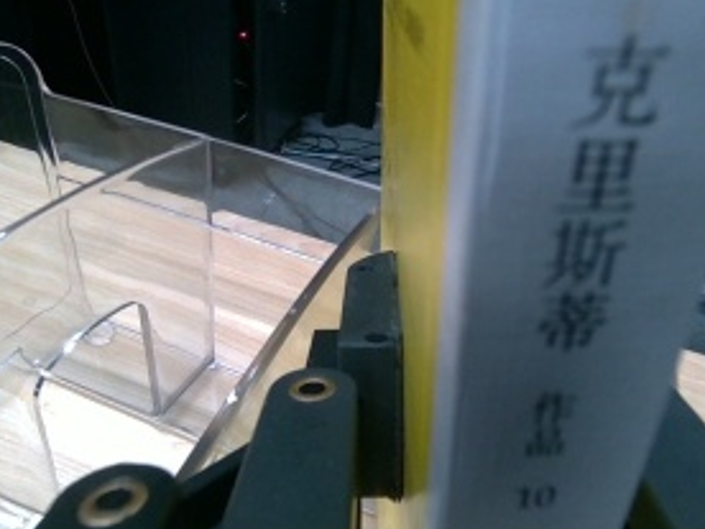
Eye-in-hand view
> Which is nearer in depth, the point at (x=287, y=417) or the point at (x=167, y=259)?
point at (x=287, y=417)
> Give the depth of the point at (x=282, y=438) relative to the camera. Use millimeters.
64
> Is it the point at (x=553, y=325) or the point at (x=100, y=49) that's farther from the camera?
point at (x=100, y=49)
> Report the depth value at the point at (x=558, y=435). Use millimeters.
48
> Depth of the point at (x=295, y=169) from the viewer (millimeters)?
212
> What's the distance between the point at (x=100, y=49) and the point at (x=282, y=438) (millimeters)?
1482
